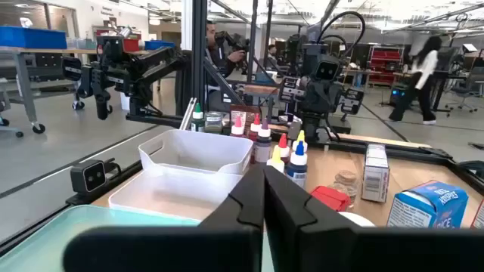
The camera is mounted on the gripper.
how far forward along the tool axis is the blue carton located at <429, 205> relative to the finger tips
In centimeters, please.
9.9
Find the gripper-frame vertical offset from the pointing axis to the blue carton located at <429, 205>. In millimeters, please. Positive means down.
+90
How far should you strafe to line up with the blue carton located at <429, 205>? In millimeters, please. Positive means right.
+169
